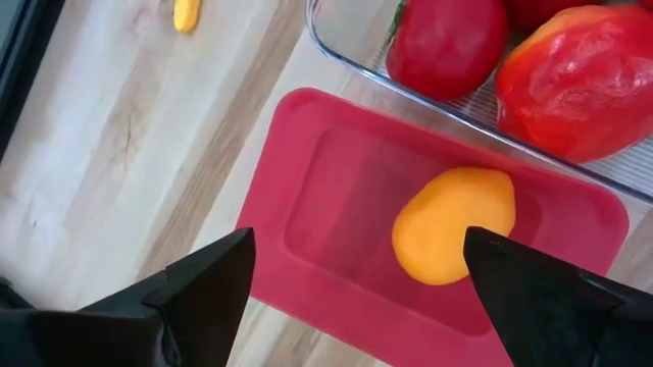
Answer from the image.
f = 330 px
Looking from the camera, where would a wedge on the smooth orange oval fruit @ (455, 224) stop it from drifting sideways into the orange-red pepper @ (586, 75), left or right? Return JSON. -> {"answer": "right"}
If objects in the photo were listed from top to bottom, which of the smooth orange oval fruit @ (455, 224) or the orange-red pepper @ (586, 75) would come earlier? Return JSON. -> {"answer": "the orange-red pepper"}
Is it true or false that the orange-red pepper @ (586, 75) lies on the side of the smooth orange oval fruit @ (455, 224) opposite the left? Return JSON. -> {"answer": "true"}
